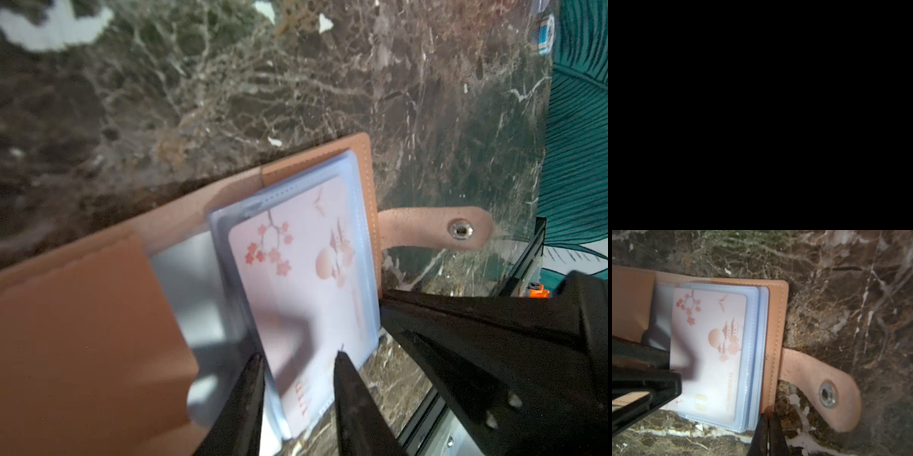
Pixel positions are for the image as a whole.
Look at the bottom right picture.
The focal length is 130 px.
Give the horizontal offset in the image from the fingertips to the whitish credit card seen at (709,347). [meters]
0.040 meters to the left.
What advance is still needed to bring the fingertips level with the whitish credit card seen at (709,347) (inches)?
0.7 inches.
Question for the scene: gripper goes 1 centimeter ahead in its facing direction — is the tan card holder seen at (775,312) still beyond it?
Yes.
